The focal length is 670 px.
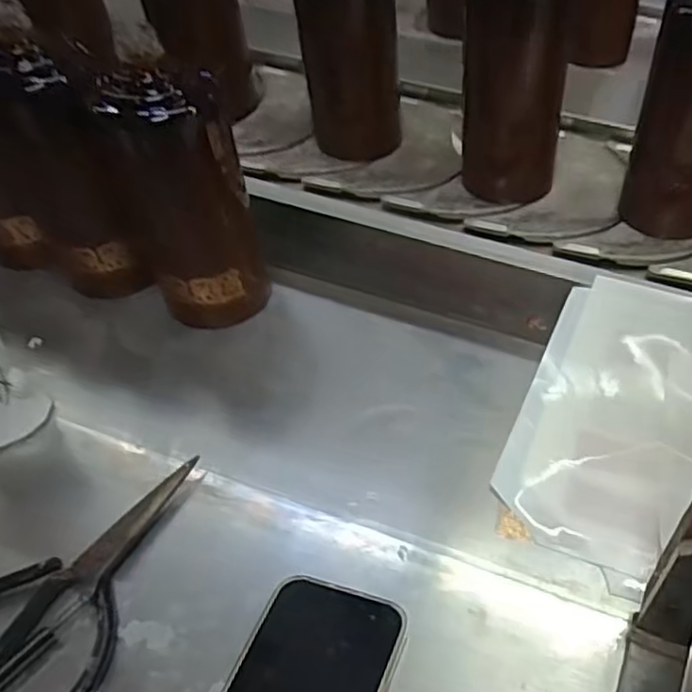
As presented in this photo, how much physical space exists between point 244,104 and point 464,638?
56.6cm

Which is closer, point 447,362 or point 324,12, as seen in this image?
point 447,362

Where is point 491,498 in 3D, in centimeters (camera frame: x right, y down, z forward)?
(9.3, 9.6, 40.3)

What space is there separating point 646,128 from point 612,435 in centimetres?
24.2

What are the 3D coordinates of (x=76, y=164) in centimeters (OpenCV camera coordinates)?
(-17.4, -11.6, 51.2)

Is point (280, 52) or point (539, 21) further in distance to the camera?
point (280, 52)

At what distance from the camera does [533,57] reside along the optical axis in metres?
0.521

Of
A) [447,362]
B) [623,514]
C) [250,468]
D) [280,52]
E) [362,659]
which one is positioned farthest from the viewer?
[280,52]

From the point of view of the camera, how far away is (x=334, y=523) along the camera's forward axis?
1.324ft

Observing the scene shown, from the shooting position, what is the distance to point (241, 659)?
13.35 inches

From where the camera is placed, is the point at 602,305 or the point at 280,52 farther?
the point at 280,52

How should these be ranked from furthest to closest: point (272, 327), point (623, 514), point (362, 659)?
point (272, 327) > point (623, 514) > point (362, 659)

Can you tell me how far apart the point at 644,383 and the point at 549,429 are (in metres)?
0.084

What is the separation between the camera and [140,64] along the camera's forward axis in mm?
450

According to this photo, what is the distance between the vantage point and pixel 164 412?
1.640 ft

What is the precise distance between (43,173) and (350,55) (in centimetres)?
25.3

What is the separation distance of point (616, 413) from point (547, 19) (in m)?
0.288

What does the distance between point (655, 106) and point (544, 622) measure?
0.381m

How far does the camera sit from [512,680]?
12.62 inches

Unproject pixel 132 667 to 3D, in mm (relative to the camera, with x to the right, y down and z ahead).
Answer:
(-110, 170, 352)

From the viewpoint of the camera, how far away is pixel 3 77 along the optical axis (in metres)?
0.491

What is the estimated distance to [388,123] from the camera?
64.6cm

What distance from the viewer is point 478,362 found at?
1.614 feet
